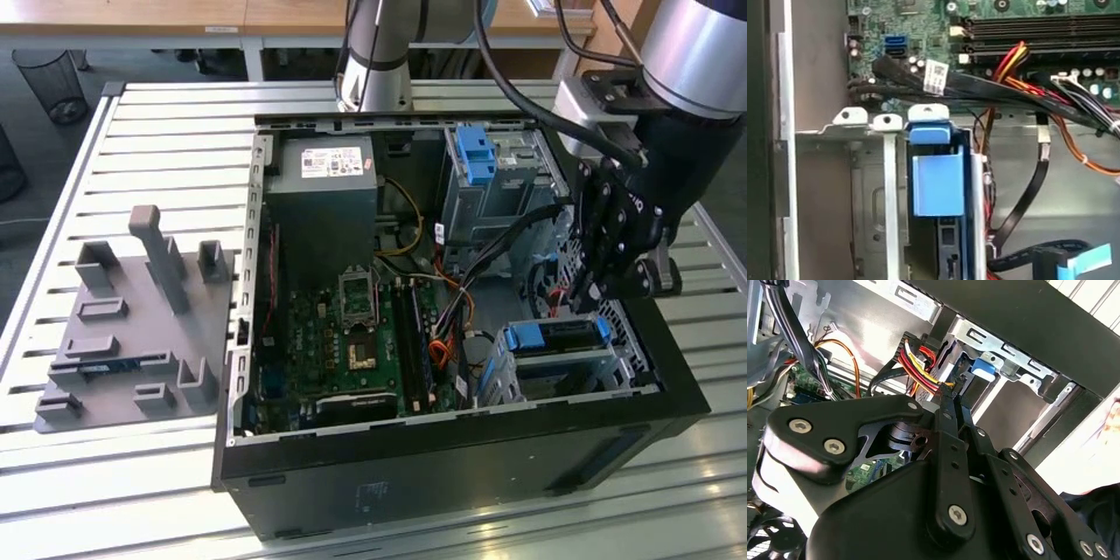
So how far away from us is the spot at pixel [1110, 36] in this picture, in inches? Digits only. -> 11.8
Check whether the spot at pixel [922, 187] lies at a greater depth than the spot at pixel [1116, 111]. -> no
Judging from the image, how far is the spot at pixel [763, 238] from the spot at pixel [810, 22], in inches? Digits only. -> 5.6
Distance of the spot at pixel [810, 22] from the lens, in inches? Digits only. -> 10.0
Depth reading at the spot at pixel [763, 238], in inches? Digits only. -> 6.5
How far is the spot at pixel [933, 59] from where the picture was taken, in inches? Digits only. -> 12.5
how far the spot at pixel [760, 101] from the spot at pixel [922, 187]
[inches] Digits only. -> 2.9
